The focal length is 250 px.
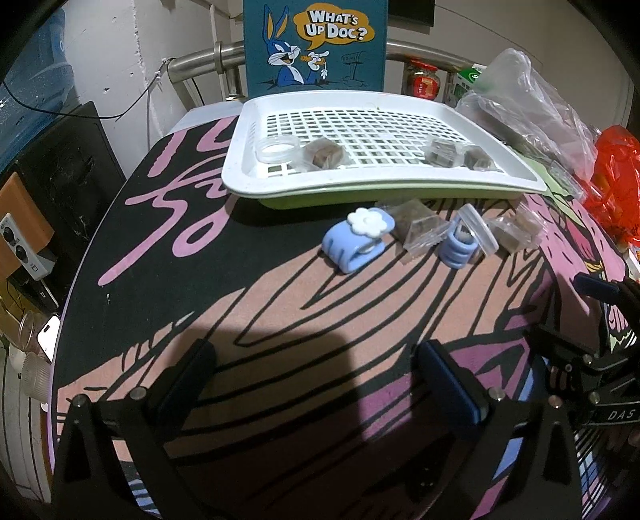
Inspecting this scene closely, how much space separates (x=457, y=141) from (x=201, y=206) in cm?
31.2

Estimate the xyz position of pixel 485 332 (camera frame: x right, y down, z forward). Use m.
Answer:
(0.098, 0.036, 0.115)

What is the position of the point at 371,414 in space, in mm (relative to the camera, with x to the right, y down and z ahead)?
(24, 64, 95)

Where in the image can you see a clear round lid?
(279, 148)

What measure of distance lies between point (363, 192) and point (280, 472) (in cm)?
16.4

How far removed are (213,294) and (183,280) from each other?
0.026 meters

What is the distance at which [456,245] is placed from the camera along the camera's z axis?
0.428 ft

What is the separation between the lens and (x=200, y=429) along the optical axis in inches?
3.45

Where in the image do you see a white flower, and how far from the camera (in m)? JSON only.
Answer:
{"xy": [367, 223], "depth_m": 0.131}

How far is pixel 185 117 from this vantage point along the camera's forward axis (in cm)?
37.2

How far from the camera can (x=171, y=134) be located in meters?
0.290

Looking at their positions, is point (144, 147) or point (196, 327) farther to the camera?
point (144, 147)

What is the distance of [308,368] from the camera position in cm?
10.9

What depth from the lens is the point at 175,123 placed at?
1.256 ft

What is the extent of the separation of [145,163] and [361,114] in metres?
0.300

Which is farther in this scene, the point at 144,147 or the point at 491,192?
the point at 144,147

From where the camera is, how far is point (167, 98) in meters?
0.335

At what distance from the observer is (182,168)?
22.2 centimetres

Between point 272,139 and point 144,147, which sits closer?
point 272,139

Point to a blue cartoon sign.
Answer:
(316, 44)

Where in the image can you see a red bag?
(616, 175)

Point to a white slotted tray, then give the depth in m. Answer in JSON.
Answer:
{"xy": [381, 176], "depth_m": 0.138}
